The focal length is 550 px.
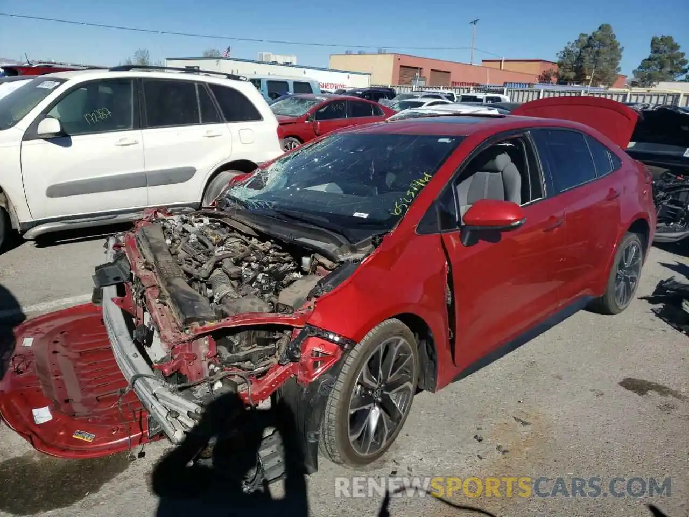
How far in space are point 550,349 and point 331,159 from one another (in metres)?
2.27

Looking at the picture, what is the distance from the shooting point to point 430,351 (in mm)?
3045

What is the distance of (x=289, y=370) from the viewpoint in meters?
2.51

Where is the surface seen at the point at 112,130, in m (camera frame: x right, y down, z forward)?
(-2.56, -1.42, 6.03)

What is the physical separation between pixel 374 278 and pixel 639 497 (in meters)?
1.74

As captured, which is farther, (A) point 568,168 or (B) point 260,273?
(A) point 568,168

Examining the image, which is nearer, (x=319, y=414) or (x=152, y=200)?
(x=319, y=414)

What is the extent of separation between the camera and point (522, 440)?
3168mm

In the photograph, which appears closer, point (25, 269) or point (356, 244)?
point (356, 244)

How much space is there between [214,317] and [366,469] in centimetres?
115

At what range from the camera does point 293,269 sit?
3.17m

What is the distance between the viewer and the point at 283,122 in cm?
1292

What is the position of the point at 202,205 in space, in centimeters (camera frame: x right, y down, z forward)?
(-177, -66, 679)

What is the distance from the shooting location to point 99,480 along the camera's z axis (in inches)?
106

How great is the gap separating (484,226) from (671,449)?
1679 millimetres

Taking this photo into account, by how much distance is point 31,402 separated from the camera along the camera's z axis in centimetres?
297

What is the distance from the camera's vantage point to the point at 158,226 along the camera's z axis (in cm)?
382

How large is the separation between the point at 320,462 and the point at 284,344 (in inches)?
29.6

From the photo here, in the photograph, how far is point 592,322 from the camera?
484 cm

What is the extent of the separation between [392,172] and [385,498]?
6.22 ft

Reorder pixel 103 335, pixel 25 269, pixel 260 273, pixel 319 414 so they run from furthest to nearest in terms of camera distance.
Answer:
pixel 25 269
pixel 103 335
pixel 260 273
pixel 319 414

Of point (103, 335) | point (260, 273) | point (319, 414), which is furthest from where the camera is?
point (103, 335)

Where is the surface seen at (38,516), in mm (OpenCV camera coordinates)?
(-1365, 1149, 2439)
